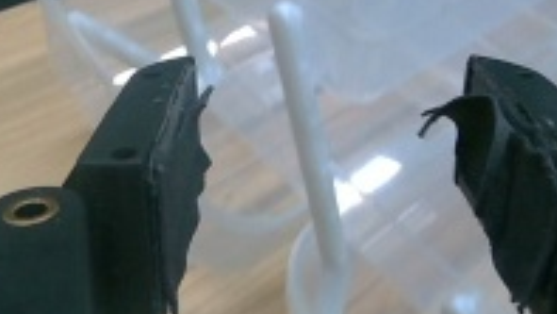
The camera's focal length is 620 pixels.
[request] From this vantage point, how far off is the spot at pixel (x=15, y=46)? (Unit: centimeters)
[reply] 43.8 centimeters
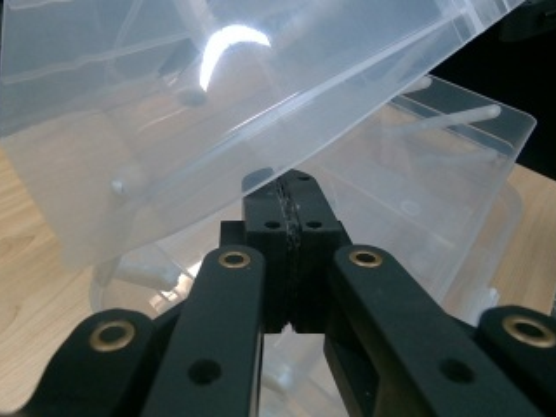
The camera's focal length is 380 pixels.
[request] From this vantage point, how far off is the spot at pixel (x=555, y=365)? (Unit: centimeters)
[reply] 5.4 centimeters
